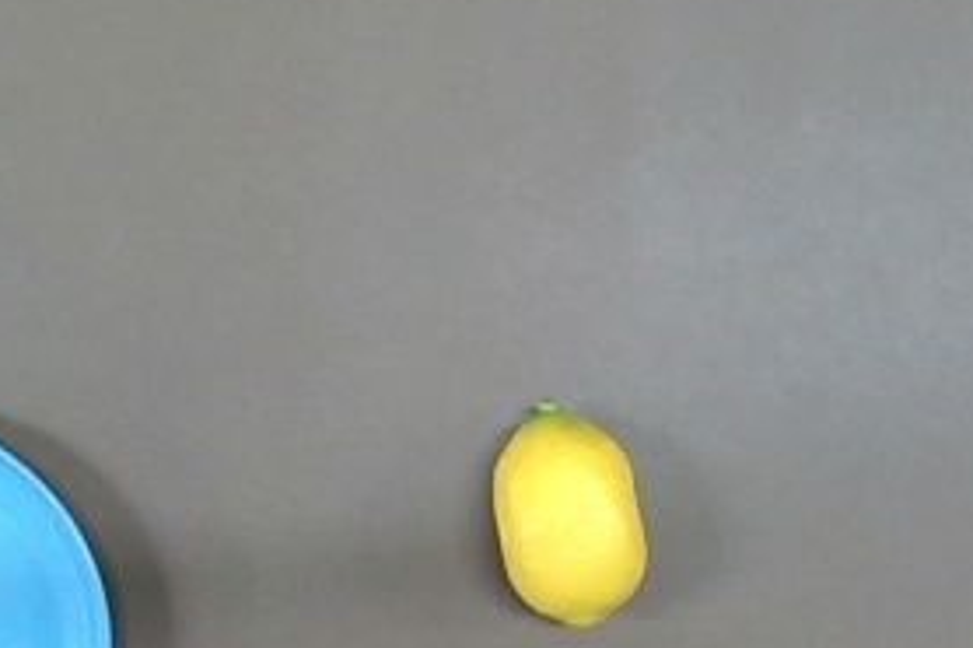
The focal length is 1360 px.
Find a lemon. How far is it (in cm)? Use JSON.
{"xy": [568, 509], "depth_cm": 53.2}
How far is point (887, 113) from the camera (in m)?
0.578
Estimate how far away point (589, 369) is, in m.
0.585
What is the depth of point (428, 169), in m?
0.576
